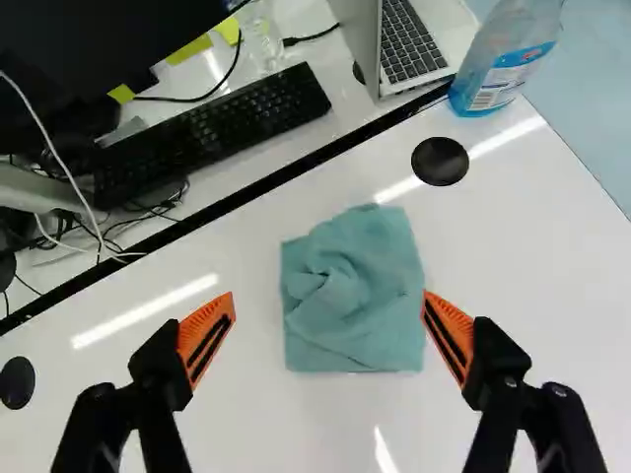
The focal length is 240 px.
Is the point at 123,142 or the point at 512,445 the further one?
the point at 123,142

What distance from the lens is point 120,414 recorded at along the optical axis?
102 mm

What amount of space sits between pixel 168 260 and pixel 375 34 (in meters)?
0.46

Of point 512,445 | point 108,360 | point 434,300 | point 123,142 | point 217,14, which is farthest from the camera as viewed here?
point 123,142

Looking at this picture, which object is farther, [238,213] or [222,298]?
[238,213]

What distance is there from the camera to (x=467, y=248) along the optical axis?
35.1 centimetres

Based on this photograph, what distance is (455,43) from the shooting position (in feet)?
1.33

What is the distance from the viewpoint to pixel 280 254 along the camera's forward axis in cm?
38.1

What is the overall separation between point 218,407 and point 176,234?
289mm

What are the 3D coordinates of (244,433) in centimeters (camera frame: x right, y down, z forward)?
(-11.4, 26.7, 33.0)

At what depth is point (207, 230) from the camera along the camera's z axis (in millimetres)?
407

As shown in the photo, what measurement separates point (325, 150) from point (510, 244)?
326 mm

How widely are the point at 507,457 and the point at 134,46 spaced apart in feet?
1.62

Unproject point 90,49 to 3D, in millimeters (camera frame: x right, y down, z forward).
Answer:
(-275, -229, 263)

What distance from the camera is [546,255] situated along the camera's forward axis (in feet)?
1.10

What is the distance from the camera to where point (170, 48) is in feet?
1.05

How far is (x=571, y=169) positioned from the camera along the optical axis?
14.11 inches

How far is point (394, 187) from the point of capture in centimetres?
38.5

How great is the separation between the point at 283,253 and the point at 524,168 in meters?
0.40

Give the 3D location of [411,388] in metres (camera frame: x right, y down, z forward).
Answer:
(0.118, 0.195, 0.317)

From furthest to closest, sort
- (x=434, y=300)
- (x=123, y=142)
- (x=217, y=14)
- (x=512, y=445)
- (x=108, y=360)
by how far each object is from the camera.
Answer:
(x=123, y=142) → (x=108, y=360) → (x=217, y=14) → (x=434, y=300) → (x=512, y=445)

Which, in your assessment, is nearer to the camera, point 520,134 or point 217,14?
point 217,14

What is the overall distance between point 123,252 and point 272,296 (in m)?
0.29
